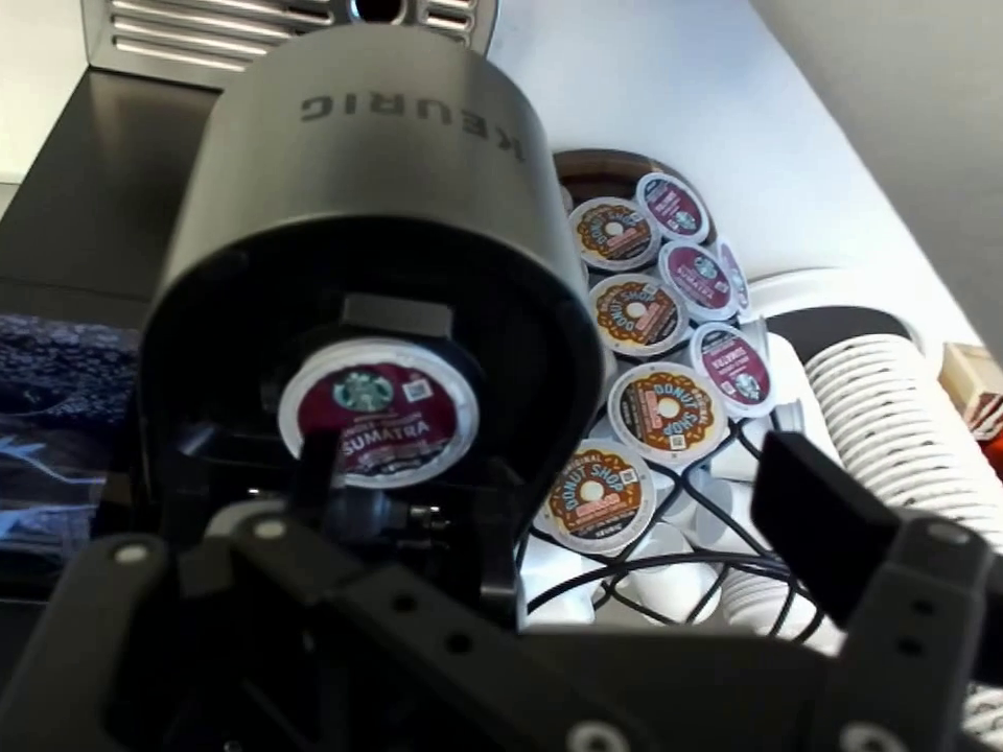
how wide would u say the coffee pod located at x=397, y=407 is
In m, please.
0.050m
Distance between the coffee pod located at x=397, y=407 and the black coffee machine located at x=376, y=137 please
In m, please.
0.064m
